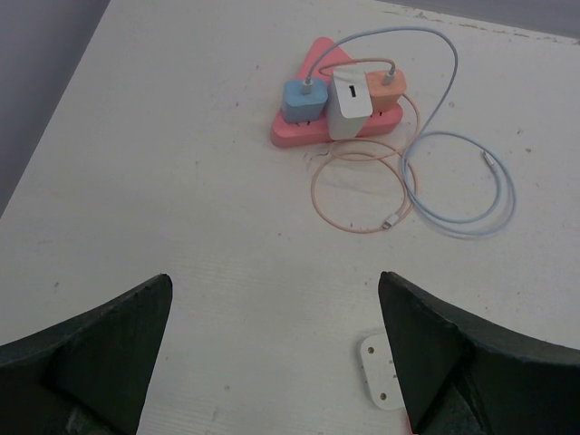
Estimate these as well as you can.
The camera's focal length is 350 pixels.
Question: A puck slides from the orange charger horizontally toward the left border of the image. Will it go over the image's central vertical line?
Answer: yes

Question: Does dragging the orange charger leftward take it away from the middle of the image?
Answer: no

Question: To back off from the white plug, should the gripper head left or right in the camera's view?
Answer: left

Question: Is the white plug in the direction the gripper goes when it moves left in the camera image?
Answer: no

